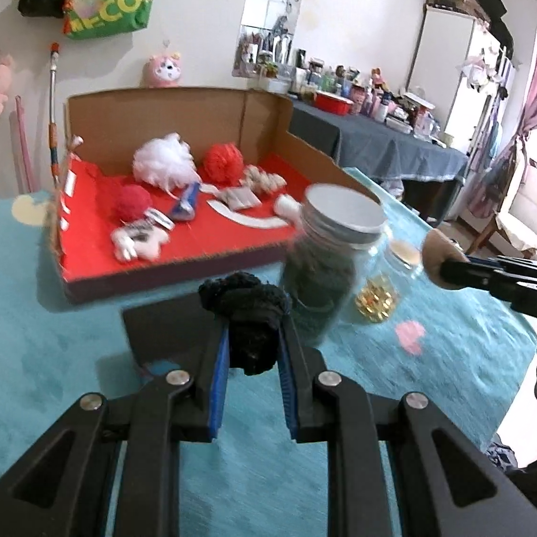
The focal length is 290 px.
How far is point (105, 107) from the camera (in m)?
0.335
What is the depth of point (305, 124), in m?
0.950
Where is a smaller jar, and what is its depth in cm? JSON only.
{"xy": [397, 268], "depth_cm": 23.3}
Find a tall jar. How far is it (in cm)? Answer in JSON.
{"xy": [334, 249], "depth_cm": 16.6}
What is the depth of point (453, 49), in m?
1.183
